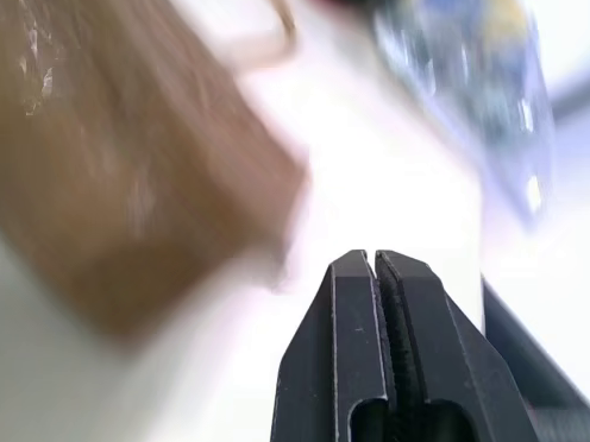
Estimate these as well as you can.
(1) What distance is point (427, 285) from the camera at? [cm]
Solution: around 7.4 cm
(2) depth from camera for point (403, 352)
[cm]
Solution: around 6.5 cm
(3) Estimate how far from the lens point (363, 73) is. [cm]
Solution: around 35.0 cm
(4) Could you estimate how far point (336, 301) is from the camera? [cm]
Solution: around 7.3 cm
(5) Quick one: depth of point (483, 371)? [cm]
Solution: around 6.2 cm
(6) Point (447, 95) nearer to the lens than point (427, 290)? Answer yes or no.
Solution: no
